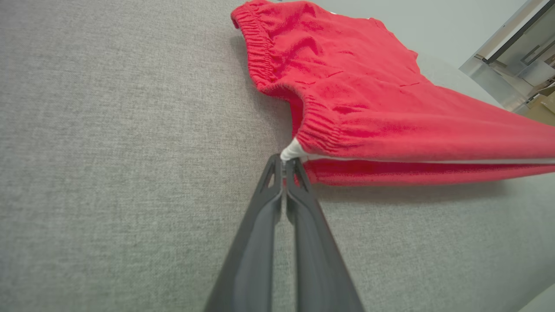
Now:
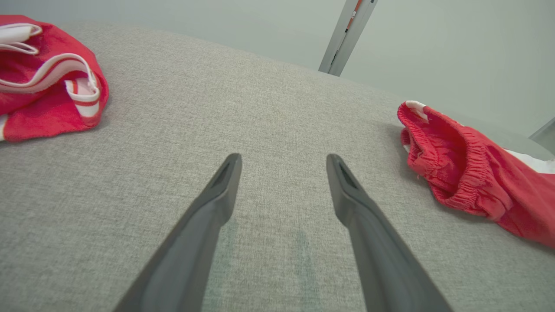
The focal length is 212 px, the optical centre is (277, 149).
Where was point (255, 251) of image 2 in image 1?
[151, 114]
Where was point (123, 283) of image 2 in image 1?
[0, 141]
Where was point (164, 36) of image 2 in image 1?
out of view
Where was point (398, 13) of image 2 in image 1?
out of view
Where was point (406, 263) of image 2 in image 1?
on the gripper
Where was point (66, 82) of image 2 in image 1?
out of view
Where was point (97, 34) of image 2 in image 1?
out of view
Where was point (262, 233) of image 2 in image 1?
[161, 101]
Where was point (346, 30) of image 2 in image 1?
out of view
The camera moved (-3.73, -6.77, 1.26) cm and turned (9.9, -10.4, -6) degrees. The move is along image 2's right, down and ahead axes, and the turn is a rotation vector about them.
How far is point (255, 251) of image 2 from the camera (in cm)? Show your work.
Same point in image 1: (151, 114)
Lens distortion: small
Without the rotation = (151, 114) rotated by (-9.9, 10.4, 6) degrees = (202, 143)
Disparity in y = 143 − 251 = -108 px
Pixels from centre = 143 − 149 = -6 px
Depth = (focal length × move down − pixels from centre × move ahead) ÷ disparity = (212 × (-6.77) − (-6) × 1.26) ÷ (-108) = (-1435.24 − (-7.56)) ÷ (-108) = -1427.68 ÷ (-108) = 13.2 cm
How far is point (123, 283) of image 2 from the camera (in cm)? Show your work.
Same point in image 1: (0, 141)
Lens distortion: too large to triangulate
Depth ≈ 10.3 cm
